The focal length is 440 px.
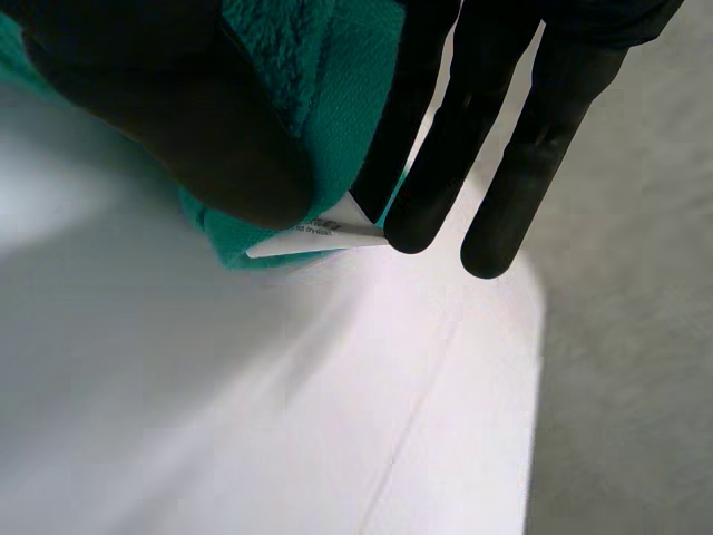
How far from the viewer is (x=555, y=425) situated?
2.330ft

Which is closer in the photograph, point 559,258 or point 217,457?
point 217,457

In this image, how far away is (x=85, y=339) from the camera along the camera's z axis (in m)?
0.15

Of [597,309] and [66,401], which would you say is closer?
[66,401]

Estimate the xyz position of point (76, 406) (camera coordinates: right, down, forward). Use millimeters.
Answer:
(-90, 47, 142)

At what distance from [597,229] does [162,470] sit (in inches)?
22.71

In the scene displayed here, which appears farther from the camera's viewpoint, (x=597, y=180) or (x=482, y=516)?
(x=597, y=180)

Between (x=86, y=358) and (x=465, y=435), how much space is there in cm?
24.4

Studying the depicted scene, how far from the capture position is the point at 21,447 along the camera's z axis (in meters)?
0.13

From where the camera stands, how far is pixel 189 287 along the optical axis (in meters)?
0.19

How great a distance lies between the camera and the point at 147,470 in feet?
0.49

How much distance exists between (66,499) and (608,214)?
0.60m

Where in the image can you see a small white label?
(318, 232)

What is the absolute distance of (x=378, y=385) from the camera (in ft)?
0.84

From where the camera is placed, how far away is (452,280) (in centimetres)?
39.3

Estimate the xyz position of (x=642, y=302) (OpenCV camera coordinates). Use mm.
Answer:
(386, 52, 579)

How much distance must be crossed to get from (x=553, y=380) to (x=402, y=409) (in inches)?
20.08

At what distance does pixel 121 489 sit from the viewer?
142 millimetres
